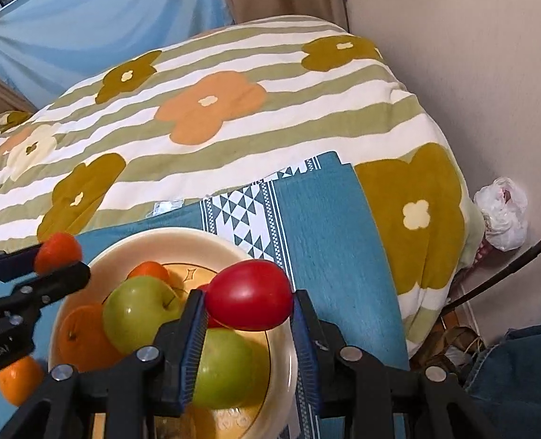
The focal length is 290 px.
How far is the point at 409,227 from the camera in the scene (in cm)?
41.0

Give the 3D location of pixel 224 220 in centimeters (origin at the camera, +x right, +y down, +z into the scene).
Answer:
(-4.0, 0.1, 25.3)

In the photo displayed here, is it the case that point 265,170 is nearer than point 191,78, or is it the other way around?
point 265,170

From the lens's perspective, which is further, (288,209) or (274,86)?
(274,86)

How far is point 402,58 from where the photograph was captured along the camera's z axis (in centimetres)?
76.6

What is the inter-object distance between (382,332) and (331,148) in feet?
1.305

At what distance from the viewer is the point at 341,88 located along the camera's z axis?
0.595 meters

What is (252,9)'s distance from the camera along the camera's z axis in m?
0.997

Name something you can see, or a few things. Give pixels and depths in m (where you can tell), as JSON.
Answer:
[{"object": "teal cloth", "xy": [331, 234], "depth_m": 0.223}, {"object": "flowered striped blanket", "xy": [208, 111], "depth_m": 0.652}, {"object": "white plastic bag", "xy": [503, 212]}, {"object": "red tomato", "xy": [248, 295], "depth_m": 0.105}, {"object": "wall", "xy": [482, 21]}, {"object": "loose orange", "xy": [19, 377], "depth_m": 0.151}]

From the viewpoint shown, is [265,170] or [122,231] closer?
[122,231]

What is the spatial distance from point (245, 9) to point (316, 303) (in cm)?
125.1

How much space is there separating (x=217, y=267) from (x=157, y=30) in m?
1.368

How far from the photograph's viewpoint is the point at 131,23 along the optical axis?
101.5 centimetres

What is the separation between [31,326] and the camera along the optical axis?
9.4 centimetres

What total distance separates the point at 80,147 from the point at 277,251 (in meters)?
0.773

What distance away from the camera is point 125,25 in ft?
3.310

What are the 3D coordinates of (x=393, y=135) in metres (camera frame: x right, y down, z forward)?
(0.233, -0.157, 0.495)

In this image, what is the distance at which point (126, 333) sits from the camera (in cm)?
14.8
